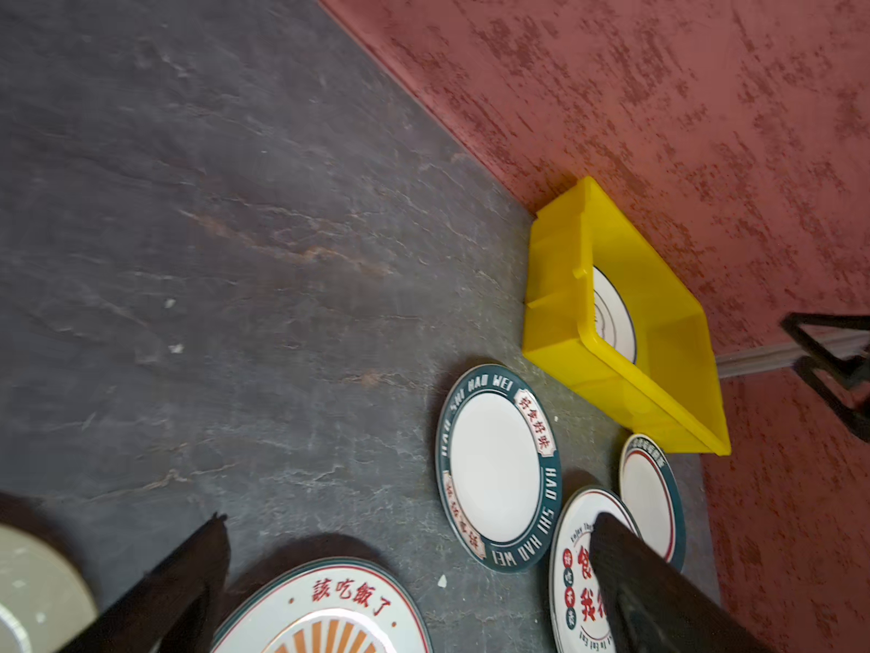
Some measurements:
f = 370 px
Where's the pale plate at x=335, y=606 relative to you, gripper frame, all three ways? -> left 5.0 cm / down 18.2 cm / forward 7.8 cm
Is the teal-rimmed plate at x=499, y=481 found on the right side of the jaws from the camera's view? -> yes
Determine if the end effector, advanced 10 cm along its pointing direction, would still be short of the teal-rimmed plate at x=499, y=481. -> yes
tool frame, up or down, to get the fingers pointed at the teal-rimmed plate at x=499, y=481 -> down
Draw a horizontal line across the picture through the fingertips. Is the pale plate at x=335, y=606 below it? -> yes
